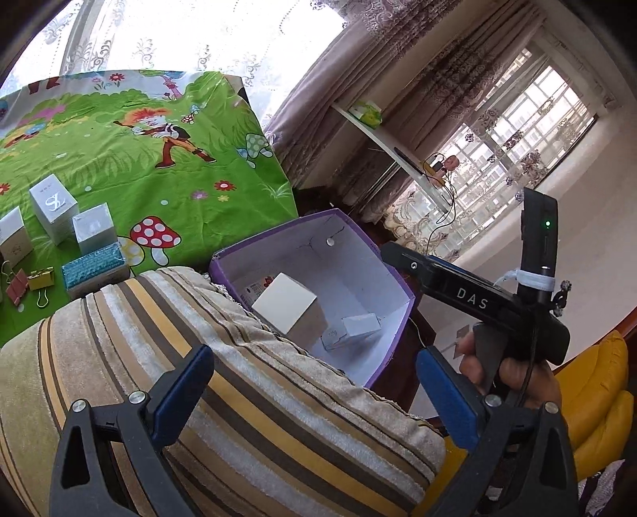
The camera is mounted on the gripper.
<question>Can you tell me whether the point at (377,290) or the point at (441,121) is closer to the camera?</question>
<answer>The point at (377,290)</answer>
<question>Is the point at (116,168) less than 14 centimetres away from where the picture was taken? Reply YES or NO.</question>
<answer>NO</answer>
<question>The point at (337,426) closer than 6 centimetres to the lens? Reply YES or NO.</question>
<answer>NO</answer>
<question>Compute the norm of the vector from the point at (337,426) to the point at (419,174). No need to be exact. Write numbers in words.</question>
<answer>One hundred two centimetres</answer>
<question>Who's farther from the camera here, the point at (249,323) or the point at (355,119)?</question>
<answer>The point at (355,119)</answer>
